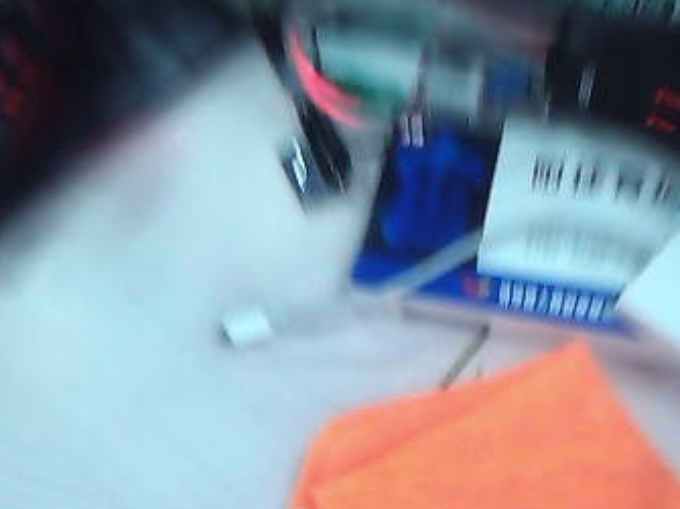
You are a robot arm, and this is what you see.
the depth at the surface at (526,11)?
approximately 0.443 m

How far from the camera would you say the surface at (664,11) is?
approximately 0.408 m

Find the depth of the surface at (656,299).
approximately 0.376 m

Distance from camera: which is greater, the surface at (425,161) or the surface at (169,53)?
the surface at (169,53)

Work out which of the surface at (199,177) and the surface at (536,215) is closer to the camera.
the surface at (536,215)

